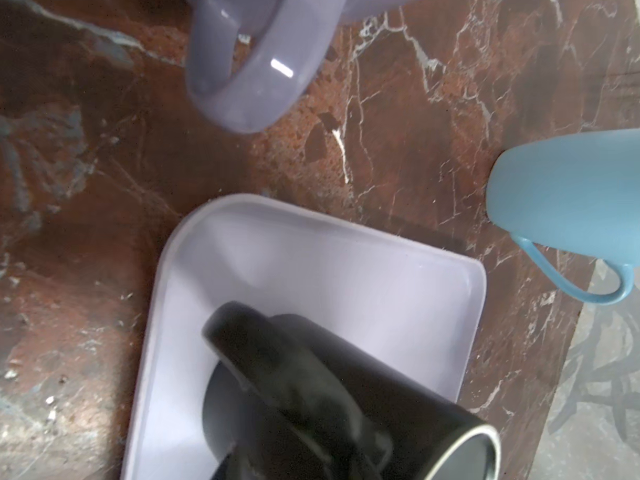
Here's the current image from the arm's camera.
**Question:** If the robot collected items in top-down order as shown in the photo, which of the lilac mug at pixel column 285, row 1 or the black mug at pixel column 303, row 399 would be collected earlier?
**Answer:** the lilac mug

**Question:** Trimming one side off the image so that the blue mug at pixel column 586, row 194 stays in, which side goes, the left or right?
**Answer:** left

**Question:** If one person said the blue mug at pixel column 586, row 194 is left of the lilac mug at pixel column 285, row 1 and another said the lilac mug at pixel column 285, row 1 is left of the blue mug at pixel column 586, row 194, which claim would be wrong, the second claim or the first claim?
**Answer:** the first claim

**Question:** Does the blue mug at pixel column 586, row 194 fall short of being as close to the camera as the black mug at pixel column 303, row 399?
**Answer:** yes

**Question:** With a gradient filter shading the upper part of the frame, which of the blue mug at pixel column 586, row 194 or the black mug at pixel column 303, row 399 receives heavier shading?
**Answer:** the blue mug

